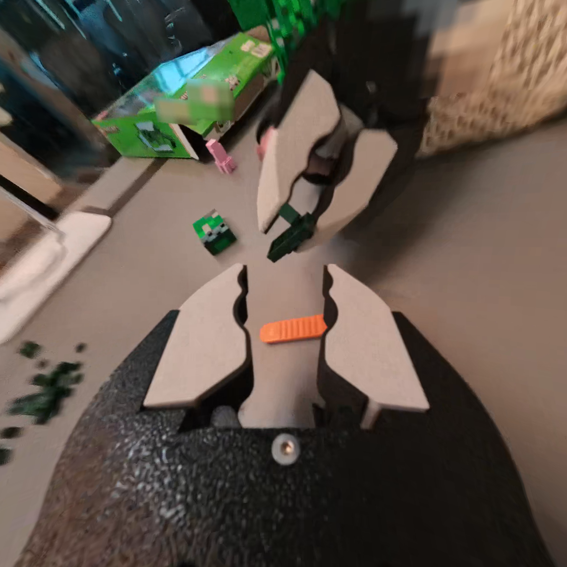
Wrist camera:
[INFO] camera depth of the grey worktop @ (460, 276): 16.0 cm
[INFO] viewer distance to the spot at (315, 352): 16.8 cm
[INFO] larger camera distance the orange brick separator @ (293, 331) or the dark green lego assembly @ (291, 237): The orange brick separator
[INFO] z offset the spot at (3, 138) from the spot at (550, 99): 225.8 cm
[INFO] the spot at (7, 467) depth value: 20.5 cm
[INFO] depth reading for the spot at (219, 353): 7.5 cm
